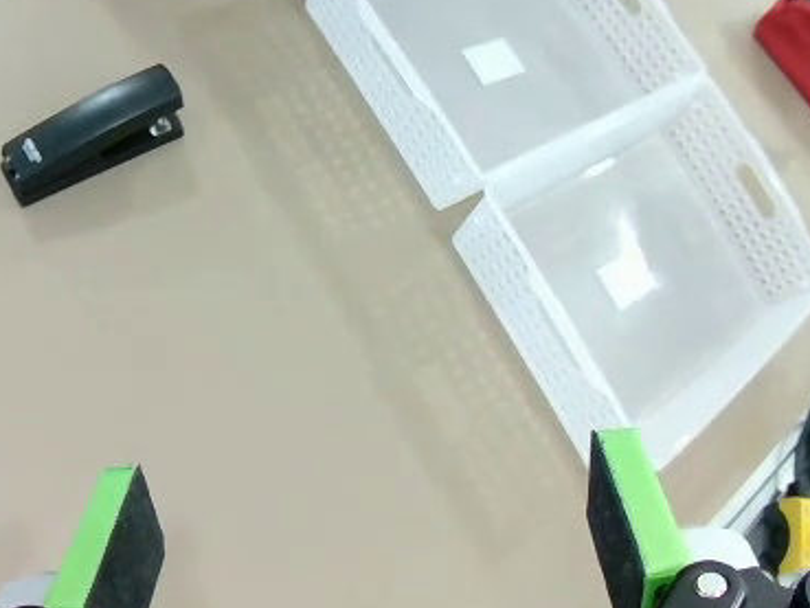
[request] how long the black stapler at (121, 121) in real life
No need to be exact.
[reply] 12 centimeters
